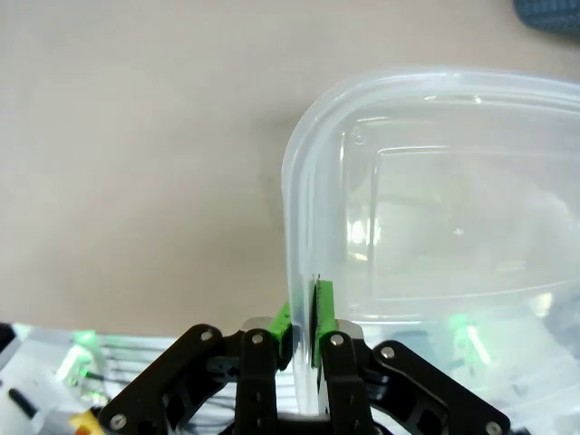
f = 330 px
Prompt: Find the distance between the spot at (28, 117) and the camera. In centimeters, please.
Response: 21.8 cm.

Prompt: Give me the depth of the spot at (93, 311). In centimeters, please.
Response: 27.8 cm.

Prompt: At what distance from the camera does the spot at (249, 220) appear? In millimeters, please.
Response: 274 mm.

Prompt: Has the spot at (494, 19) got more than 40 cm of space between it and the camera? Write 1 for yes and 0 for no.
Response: 0

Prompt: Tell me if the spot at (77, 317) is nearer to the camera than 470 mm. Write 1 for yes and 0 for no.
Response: 1

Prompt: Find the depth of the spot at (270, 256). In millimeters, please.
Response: 285 mm.

